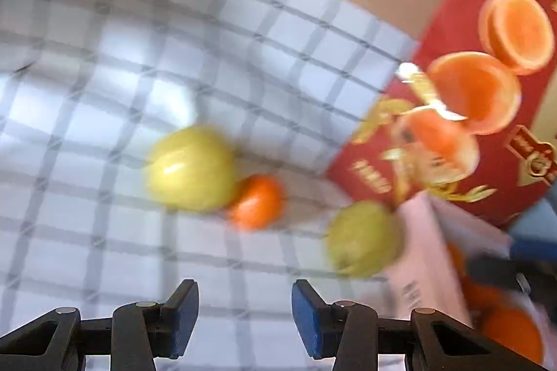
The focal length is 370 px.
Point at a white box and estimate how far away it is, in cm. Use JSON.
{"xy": [426, 268], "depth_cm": 26.0}
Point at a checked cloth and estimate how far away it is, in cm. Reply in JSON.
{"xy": [22, 121], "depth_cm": 22.1}
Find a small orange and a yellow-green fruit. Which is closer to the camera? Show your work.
Small orange: pixel (257, 202), depth: about 25.4 cm
Yellow-green fruit: pixel (191, 168), depth: about 22.9 cm
Compare the depths: 22.9 < 25.4
Closer: yellow-green fruit
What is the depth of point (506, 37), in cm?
22.1
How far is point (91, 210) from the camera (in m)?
0.229
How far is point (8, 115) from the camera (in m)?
0.216
